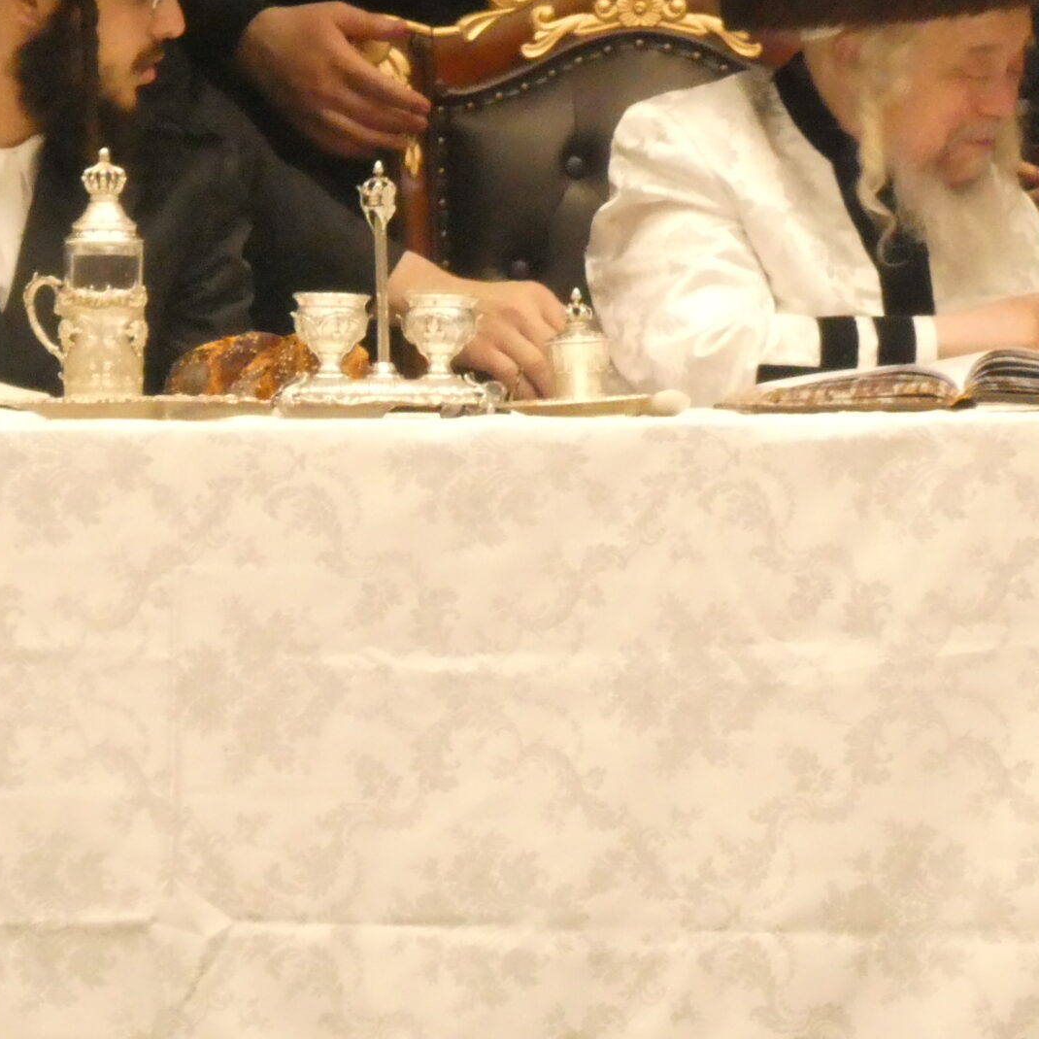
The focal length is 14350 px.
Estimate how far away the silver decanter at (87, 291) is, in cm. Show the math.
Edge pixels: (102, 148), (102, 402)
Actual size ≈ 21.6 cm
Apparent size = 402 - 148 = 254 px
Depth = focal length × actual size / apparent size = 14350 × 21.6 / 254 = 1220.3 cm
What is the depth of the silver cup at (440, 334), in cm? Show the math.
Edge pixels: (440, 291), (440, 386)
Actual size ≈ 8.0 cm
Apparent size = 386 - 291 = 95 px
Depth = focal length × actual size / apparent size = 14350 × 8.0 / 95 = 1208.4 cm
